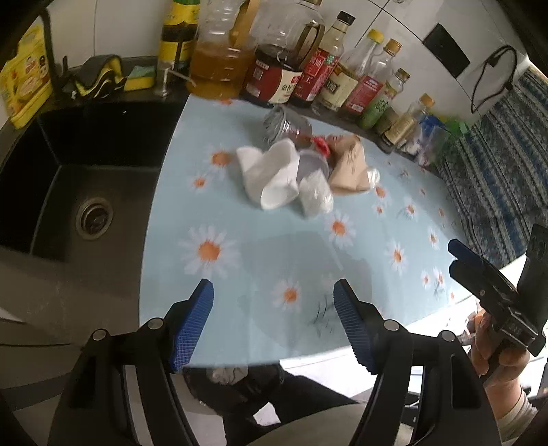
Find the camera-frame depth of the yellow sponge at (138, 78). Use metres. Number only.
0.267
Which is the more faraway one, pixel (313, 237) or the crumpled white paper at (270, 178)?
pixel (313, 237)
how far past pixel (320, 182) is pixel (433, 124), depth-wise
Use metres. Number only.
0.177
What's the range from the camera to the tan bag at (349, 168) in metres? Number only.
0.280
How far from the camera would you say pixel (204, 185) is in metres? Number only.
0.255
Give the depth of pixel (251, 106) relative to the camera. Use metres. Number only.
0.360
